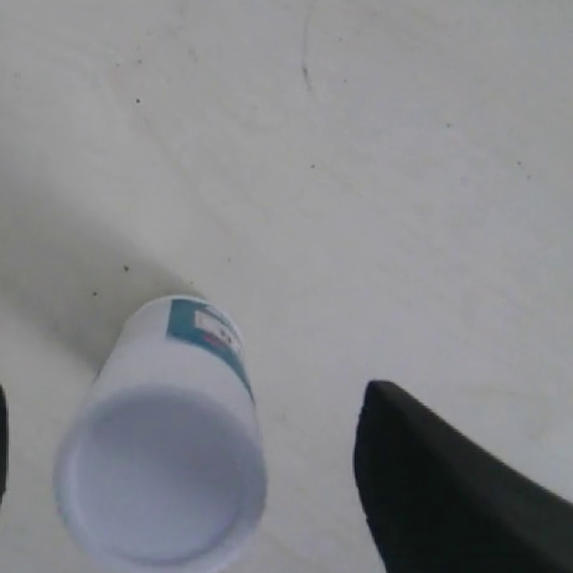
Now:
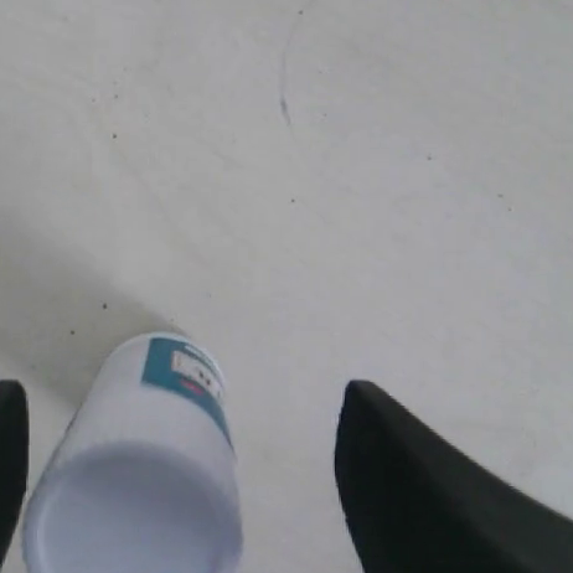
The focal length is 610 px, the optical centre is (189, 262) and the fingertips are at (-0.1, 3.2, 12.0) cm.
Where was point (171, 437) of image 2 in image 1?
[199, 383]
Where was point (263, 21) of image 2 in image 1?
out of view
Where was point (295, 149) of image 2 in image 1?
[316, 116]
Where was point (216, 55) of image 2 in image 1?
[239, 21]
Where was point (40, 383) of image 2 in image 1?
[63, 343]
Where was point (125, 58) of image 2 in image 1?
[149, 23]
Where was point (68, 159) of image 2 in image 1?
[91, 123]
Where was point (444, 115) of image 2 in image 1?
[464, 84]
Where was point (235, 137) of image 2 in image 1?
[256, 103]
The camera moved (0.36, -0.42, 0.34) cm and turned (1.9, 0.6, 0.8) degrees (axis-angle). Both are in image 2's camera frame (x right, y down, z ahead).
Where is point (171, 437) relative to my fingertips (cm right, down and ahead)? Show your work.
Same point in image 1: (199, 383)
Lens distortion: small
Without the rotation = (199, 383) rotated by (-1.9, -0.6, -0.8) degrees = (195, 404)
Parallax in y = 404 - 437 = -33 px
Pixels from centre = 404 - 262 = 142 px
Depth = (focal length × move down - pixels from centre × move ahead) / parallax = (610 × (-0.42) - 142 × 0.34) / (-33) = (-256.2 - 48.28) / (-33) = -304.48 / (-33) = 9.2 cm
Right of the camera = (x - centre x) × depth / focal length = (171 - 189) × 9.2 / 610 = -0.3 cm
Down from the camera = (y - centre y) × depth / focal length = (437 - 262) × 9.2 / 610 = 2.6 cm
Offset = (right, down, depth) - fingertips = (-0.3, 2.6, 9.2) - (-0.1, 3.2, 12.0) = (-0.2, -0.6, -2.8) cm
Is that point where the fingertips would close? maybe
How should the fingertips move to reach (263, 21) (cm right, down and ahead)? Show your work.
Same point in image 1: out of view, so can't triangulate
Depth by eye ≈ 16.1 cm
Right of the camera = (x - centre x) × depth / focal length = (263 - 189) × 16.1 / 610 = 2.0 cm
Down from the camera = (y - centre y) × depth / focal length = (21 - 262) × 16.1 / 610 = -6.4 cm
Offset = (right, down, depth) - fingertips = (2.0, -6.4, 16.1) - (-0.1, 3.2, 12.0) = (2.1, -9.6, 4.1) cm
Is that point where the fingertips would close? no
